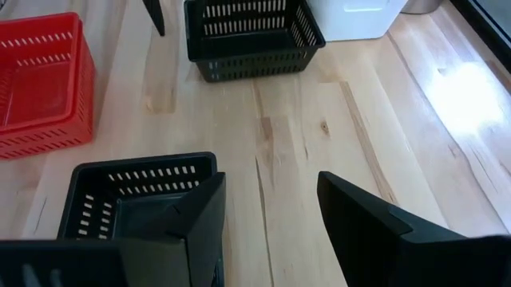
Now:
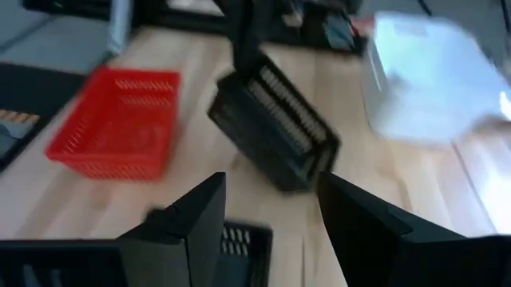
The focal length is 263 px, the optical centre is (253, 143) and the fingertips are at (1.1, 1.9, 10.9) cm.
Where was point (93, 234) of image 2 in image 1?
[29, 217]
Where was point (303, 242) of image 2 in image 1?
[256, 165]
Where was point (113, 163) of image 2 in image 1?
[29, 134]
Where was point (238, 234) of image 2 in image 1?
[183, 170]
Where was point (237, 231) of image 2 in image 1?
[182, 168]
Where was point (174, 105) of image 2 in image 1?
[80, 53]
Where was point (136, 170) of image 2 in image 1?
[59, 136]
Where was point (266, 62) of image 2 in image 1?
out of view
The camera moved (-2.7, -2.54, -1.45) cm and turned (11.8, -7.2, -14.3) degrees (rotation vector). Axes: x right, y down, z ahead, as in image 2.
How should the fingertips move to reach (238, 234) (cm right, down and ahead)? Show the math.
Match in image 1: (183, 170)
Lens distortion: small
Without the rotation = (183, 170) rotated by (-11.8, 7.2, 14.3) degrees = (204, 210)
Disparity in x = 204 - 238 = -34 px
Pixels from centre = 204 - 253 = -49 px
Depth = (focal length × move right - pixels from centre × move ahead) / disparity = (263 × (-2.7) - (-49) × (-1.45)) / (-34) = (-710.1 - 71.05) / (-34) = -781.15 / (-34) = 23.0 cm
Right of the camera = (x - centre x) × depth / focal length = (238 - 253) × 23.0 / 263 = -1.3 cm
Down from the camera = (y - centre y) × depth / focal length = (234 - 143) × 23.0 / 263 = 8.0 cm
Offset = (right, down, depth) - fingertips = (-1.3, 8.0, 23.0) - (1.1, 1.9, 10.9) = (-2.4, 6.1, 12.1) cm
Between the fingers? no
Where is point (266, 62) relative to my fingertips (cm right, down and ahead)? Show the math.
Match in image 1: out of view, so can't triangulate
Depth by eye ≈ 28.5 cm
Right of the camera = (x - centre x) × depth / focal length = (266 - 253) × 28.5 / 263 = 1.4 cm
Down from the camera = (y - centre y) × depth / focal length = (62 - 143) × 28.5 / 263 = -8.8 cm
Offset = (right, down, depth) - fingertips = (1.4, -8.8, 28.5) - (1.1, 1.9, 10.9) = (0.3, -10.7, 17.6) cm
Between the fingers? no
